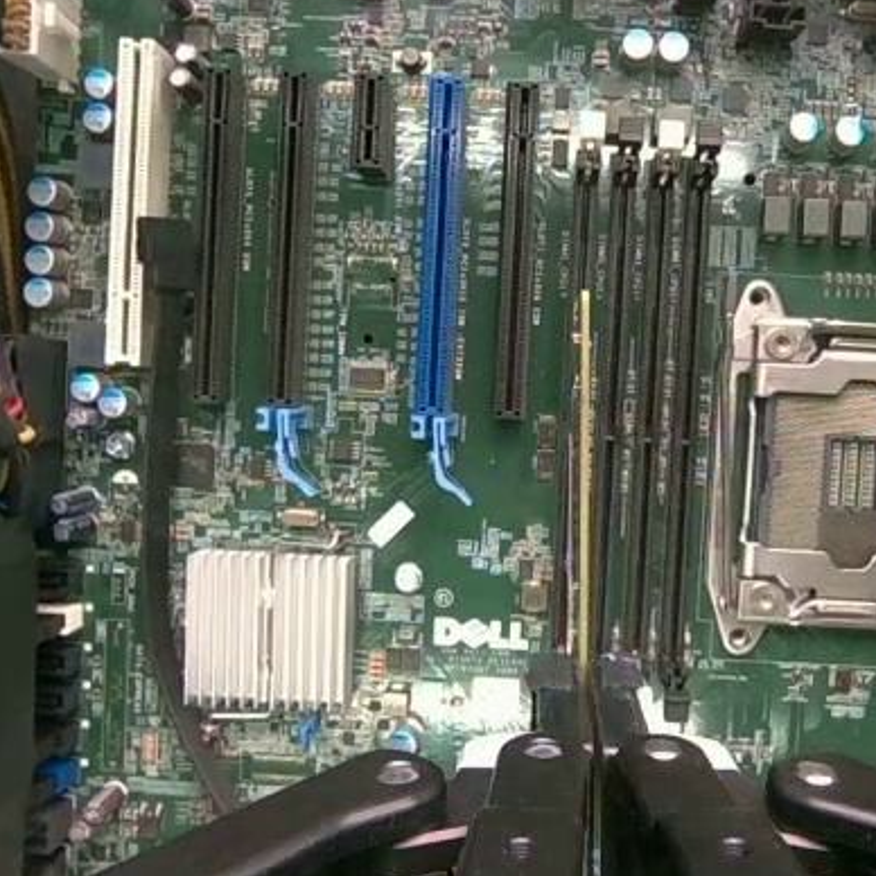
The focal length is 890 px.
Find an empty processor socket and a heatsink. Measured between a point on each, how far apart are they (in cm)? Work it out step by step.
Empty processor socket: pixel (852, 468), depth ≈ 24.4 cm
Heatsink: pixel (269, 628), depth ≈ 24.2 cm
Difference in the image plane ≈ 16.6 cm
Depth difference = 24.4 - 24.2 = 0.2 cm
Distance = √(difference in the image plane² + depth difference²) = √(16.6² + 0.2²) = 16.6 cm
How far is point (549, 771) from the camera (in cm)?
10.4
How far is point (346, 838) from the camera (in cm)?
8.9
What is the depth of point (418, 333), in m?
0.240
